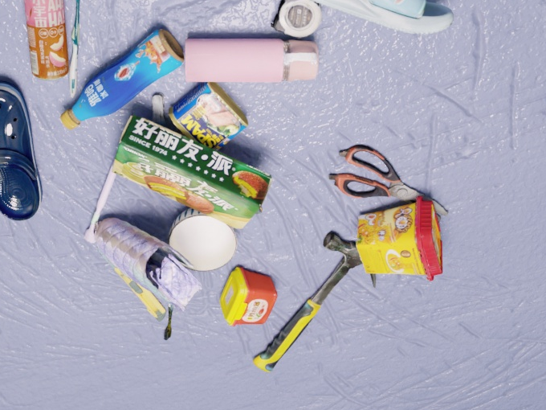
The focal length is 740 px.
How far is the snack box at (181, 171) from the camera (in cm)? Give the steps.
Edges: (119, 140), (261, 205)
Real size parallel to the image plane ≈ 24.7 cm
Size in pixels = √((261 − 119)² + (205 − 140)²) = 156 px
Distance = focal length × real size ÷ size in pixels = 740 × 24.7 ÷ 156 = 117.2 cm
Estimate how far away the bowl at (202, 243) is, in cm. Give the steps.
Edges: (171, 227), (232, 258)
Real size parallel to the image plane ≈ 11.7 cm
Size in pixels = √((232 − 171)² + (258 − 227)²) = 68 px
Distance = focal length × real size ÷ size in pixels = 740 × 11.7 ÷ 68 = 127.3 cm
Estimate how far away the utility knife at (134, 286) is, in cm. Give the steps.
Edges: (111, 260), (162, 320)
Real size parallel to the image plane ≈ 14.5 cm
Size in pixels = √((162 − 111)² + (320 − 260)²) = 79 px
Distance = focal length × real size ÷ size in pixels = 740 × 14.5 ÷ 79 = 135.8 cm
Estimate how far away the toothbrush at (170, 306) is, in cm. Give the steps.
Edges: (167, 255), (167, 340)
Real size parallel to the image plane ≈ 15.8 cm
Size in pixels = 340 − 255 = 85 px
Distance = focal length × real size ÷ size in pixels = 740 × 15.8 ÷ 85 = 137.6 cm
